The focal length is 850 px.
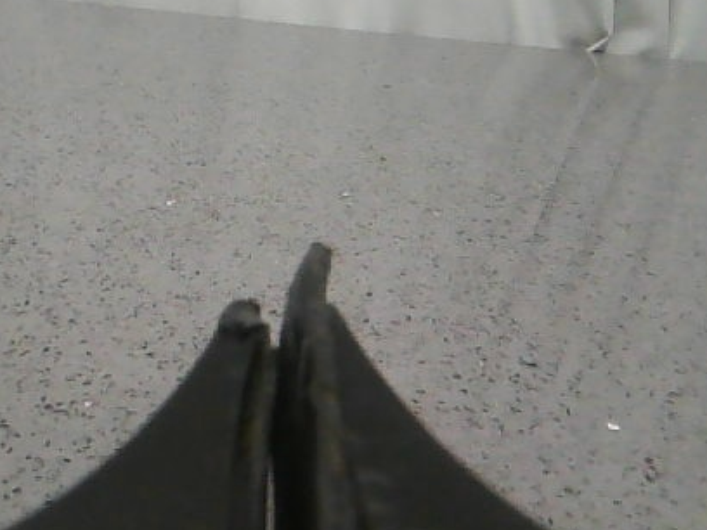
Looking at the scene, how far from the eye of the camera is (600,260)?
1.270 feet

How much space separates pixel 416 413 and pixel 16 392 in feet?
0.397

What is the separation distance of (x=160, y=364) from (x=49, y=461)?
0.052 m

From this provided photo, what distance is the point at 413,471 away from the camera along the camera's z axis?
79 mm

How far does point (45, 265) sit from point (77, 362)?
0.067 metres

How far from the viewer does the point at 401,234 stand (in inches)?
15.15

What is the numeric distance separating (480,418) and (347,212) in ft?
0.497

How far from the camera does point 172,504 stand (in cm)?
6.9

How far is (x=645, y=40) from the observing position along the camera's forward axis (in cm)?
79.4

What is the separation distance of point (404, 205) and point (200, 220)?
0.338 feet

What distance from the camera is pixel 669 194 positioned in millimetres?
476

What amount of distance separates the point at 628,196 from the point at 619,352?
0.551 ft

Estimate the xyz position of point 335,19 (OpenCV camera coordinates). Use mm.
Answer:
(-16, -225, 765)

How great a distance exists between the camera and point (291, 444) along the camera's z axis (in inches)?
3.96

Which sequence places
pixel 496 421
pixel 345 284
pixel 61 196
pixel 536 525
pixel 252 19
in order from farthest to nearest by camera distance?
pixel 252 19
pixel 61 196
pixel 345 284
pixel 496 421
pixel 536 525

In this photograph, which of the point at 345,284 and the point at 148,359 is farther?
the point at 345,284

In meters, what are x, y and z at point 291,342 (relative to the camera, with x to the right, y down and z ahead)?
(-0.008, 0.010, 0.116)

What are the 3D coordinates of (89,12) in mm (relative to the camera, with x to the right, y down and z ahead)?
(-229, -217, 706)

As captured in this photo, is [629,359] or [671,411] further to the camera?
[629,359]

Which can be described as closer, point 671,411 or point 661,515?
point 661,515

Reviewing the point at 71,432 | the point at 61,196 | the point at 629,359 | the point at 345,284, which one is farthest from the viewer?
the point at 61,196

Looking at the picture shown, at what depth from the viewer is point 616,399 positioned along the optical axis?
29.3cm

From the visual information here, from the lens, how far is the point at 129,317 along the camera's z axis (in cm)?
29.6
